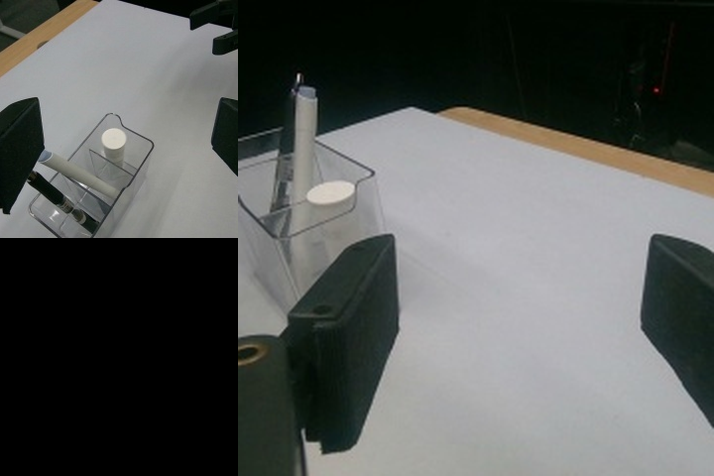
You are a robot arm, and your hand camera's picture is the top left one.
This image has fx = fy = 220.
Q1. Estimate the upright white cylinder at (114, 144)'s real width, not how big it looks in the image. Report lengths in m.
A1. About 0.022 m.

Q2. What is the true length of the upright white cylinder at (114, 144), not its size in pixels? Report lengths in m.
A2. About 0.039 m.

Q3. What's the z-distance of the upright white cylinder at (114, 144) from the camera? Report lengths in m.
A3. About 0.228 m.

